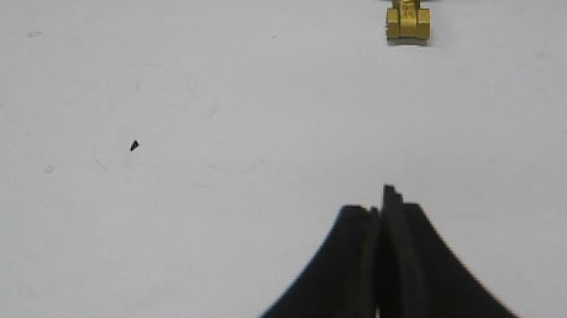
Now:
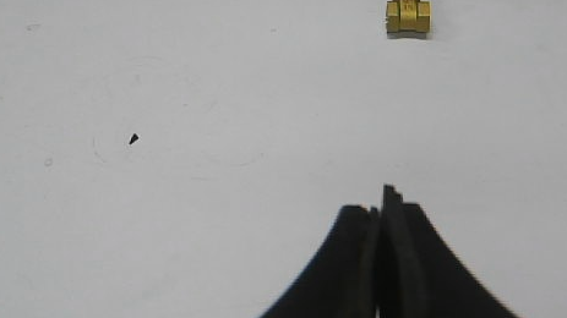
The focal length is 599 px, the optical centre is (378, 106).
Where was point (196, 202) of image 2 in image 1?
[196, 209]
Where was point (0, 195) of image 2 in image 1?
[0, 201]
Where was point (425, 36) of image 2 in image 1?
[425, 42]
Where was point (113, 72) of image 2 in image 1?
[113, 79]
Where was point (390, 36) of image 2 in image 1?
[390, 42]
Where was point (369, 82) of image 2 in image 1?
[369, 89]
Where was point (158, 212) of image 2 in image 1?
[158, 219]
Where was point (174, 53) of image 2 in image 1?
[175, 59]
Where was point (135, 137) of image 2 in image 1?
[135, 144]
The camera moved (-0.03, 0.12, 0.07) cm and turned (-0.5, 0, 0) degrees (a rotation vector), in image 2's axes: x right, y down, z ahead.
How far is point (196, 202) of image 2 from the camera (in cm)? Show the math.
In image 1: (196, 209)
Lens distortion: small
Corrected for the turn = (196, 209) rotated by (0.5, 0, 0) degrees = (196, 204)
Disparity in y = 204 − 202 = 2 px, too small to triangulate
Depth ≈ 36.9 cm
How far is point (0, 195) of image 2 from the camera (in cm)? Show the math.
In image 1: (0, 201)
Lens distortion: small
Corrected for the turn = (0, 201) rotated by (0.5, 0, 0) degrees = (1, 196)
Disparity in x = 1 − 0 = 1 px, too small to triangulate
Depth ≈ 36.6 cm
